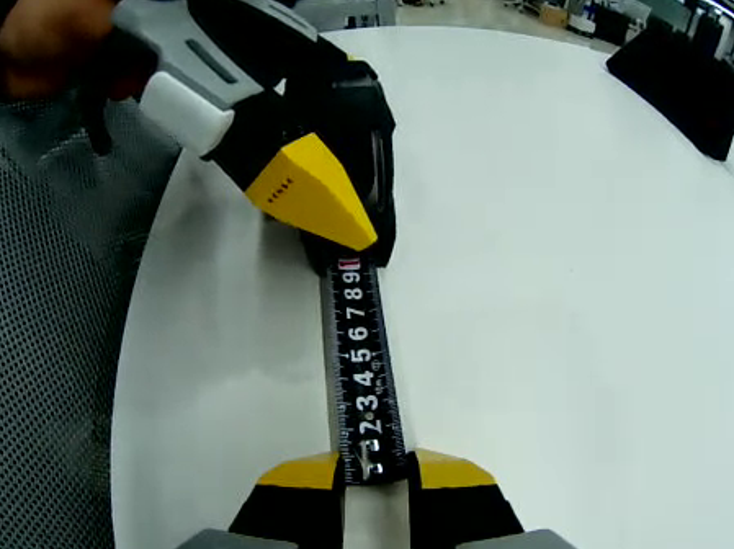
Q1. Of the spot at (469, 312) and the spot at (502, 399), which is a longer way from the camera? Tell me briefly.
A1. The spot at (469, 312), I'd say.

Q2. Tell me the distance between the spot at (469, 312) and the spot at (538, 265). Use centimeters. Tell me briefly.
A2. 5.2 cm

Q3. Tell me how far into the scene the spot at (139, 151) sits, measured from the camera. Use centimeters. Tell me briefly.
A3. Depth: 21.5 cm.

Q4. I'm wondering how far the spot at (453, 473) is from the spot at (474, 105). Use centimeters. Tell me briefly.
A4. Straight line: 28.4 cm.

